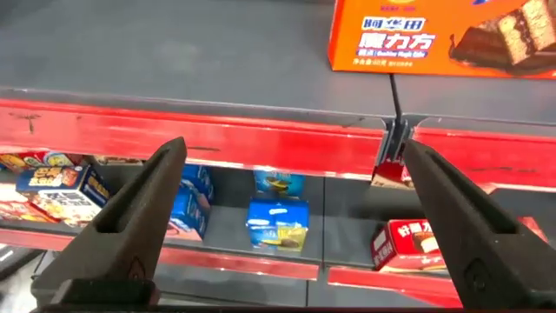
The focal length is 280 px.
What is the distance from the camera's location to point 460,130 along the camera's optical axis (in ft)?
0.612

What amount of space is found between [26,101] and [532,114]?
36.4 cm

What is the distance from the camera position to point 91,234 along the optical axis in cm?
7.3

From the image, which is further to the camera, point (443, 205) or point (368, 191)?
point (368, 191)

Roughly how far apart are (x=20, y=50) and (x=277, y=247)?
1.451 feet

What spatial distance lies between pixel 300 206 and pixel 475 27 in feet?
1.061

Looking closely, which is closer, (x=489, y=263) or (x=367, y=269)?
(x=489, y=263)

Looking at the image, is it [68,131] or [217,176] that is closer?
[68,131]

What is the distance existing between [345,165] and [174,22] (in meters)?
0.202

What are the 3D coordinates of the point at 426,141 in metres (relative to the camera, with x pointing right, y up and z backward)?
(0.101, 0.010, -0.190)

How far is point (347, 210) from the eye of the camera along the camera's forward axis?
1.894 ft

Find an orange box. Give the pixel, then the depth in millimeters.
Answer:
[434,35], 185 millimeters

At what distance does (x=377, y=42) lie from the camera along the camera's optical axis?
192 millimetres

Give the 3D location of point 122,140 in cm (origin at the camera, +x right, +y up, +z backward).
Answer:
(-12.0, 1.2, -22.0)

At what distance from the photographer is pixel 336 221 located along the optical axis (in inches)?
22.34

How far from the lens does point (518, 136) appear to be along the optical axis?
18.2 centimetres

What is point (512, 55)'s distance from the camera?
193 millimetres

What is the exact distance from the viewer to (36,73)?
8.77 inches
